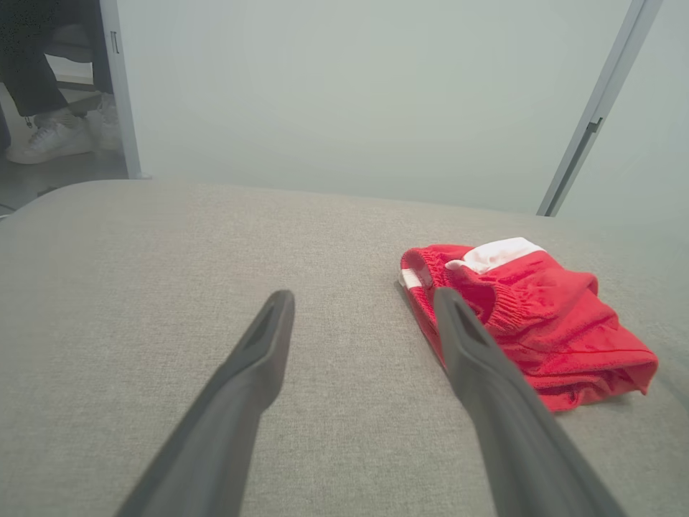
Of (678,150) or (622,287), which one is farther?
(678,150)

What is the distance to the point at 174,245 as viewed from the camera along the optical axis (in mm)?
334

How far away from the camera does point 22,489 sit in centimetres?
16.6

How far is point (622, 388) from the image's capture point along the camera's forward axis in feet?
0.757

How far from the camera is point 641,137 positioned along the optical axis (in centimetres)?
77.6

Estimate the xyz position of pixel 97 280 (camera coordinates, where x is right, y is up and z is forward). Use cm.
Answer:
(-19.4, -1.7, 28.6)

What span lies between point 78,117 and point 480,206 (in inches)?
64.84

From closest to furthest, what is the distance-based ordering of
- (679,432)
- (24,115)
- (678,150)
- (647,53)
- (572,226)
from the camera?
(679,432), (572,226), (647,53), (678,150), (24,115)

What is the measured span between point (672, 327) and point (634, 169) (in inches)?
27.61

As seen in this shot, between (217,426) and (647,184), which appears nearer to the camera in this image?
(217,426)

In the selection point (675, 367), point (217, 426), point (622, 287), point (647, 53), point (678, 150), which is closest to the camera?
point (217, 426)

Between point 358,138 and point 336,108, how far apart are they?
0.245 feet

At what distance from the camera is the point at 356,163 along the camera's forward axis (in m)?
0.796

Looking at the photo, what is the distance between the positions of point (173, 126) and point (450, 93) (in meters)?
0.568

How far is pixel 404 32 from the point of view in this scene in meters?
0.662

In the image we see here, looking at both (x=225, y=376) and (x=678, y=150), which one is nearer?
(x=225, y=376)

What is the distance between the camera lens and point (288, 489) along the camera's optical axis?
17.9 centimetres

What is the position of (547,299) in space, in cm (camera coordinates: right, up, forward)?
(14.6, -2.9, 24.2)

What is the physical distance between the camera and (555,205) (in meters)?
0.874

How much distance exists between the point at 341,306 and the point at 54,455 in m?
0.191

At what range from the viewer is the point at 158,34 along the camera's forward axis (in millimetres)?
651

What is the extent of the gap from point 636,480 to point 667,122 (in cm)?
91.3

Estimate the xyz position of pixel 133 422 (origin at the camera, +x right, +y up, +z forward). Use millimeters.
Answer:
(-117, -91, 196)
